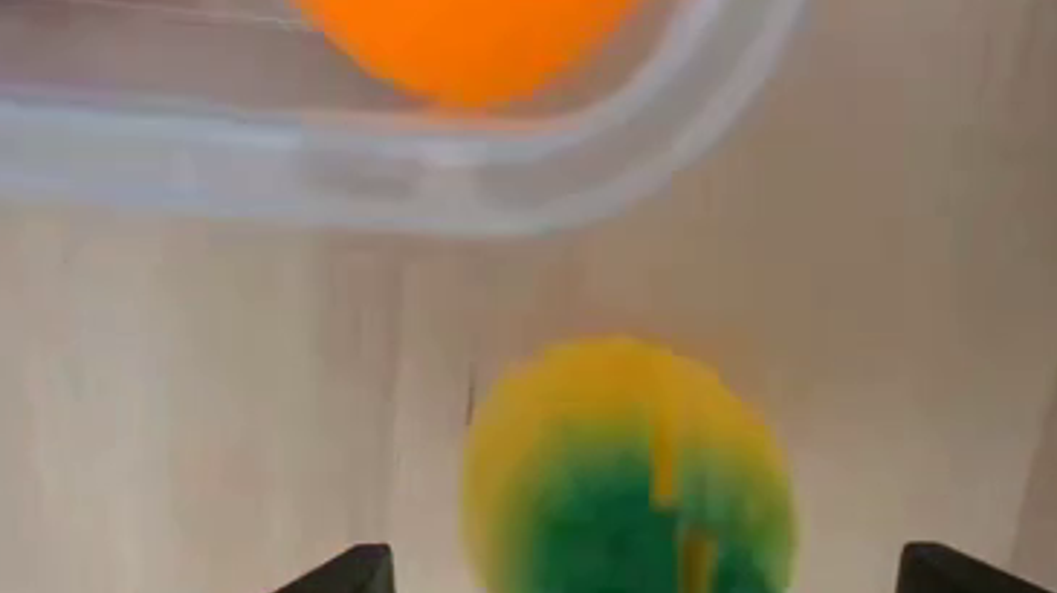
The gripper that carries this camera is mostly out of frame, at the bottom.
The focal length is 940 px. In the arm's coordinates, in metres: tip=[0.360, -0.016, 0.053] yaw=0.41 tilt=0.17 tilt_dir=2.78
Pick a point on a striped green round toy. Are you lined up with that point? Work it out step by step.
Striped green round toy: at (690, 568)
Spot straight below the gripper: (660, 581)
Offset right in the image ≈ 0.004 m
Offset up in the image ≈ 0.004 m
Image right, in the arm's axes = (cos(yaw), sin(yaw)) = (cos(0.41), sin(0.41)) = (0.917, 0.399)
Image up, in the arm's axes = (-sin(yaw), cos(yaw)) = (-0.399, 0.917)
Move = offset right × image right + offset up × image up = 0.004 × (0.917, 0.399) + 0.004 × (-0.399, 0.917) = (0.002, 0.005) m
Goal = tip + move = (0.360, -0.016) + (0.002, 0.005) = (0.362, -0.011) m
Distance to move = √(0.002² + 0.005²) = 0.005 m
Lined up (within 0.02 m)? 0.005 < 0.02, so yes
